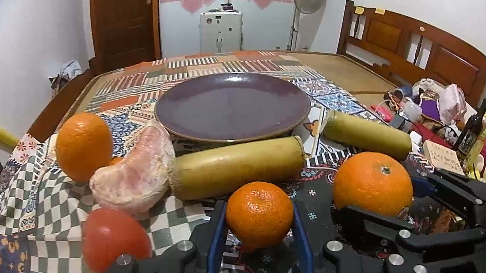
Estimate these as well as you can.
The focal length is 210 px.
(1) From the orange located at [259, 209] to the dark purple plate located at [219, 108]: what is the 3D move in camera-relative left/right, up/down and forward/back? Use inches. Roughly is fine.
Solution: left by 2 / up by 3 / forward by 6
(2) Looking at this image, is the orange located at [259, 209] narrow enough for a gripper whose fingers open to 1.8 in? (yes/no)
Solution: yes
